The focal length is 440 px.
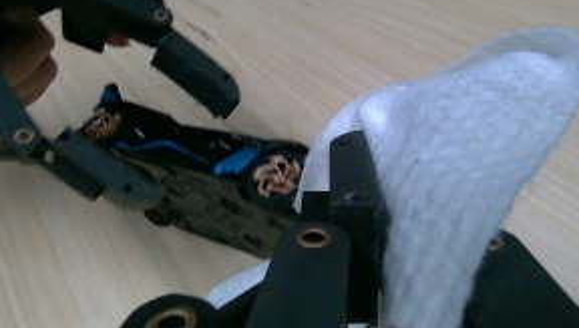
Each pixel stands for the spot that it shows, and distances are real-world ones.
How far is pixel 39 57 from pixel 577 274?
25.1cm

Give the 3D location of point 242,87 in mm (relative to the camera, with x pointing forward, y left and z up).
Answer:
(300, 32, 52)

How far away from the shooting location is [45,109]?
1.107ft

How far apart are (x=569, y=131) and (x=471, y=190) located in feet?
0.596

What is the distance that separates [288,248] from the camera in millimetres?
68

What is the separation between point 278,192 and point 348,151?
58 millimetres

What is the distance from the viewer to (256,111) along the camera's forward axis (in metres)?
0.279

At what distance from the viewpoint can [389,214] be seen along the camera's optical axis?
3.11 inches

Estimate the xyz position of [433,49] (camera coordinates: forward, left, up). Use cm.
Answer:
(28.0, -9.6, 7.6)

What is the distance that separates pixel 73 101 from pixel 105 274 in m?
0.166

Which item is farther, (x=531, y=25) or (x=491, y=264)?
(x=531, y=25)

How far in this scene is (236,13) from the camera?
1.223 ft

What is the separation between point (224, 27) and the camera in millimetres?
361

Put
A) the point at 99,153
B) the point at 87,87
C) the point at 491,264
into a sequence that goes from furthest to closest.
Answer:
the point at 87,87, the point at 99,153, the point at 491,264

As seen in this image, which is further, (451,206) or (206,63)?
(206,63)

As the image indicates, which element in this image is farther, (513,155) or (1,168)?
(1,168)

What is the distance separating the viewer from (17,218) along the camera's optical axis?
265mm

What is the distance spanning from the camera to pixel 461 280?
64mm

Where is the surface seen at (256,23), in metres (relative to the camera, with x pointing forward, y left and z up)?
(0.353, 0.027, 0.115)

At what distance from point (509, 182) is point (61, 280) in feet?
0.728

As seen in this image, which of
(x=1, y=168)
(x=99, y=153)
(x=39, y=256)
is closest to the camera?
(x=99, y=153)

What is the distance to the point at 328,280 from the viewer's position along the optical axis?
6.0cm

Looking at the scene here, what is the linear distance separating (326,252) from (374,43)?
25.9cm
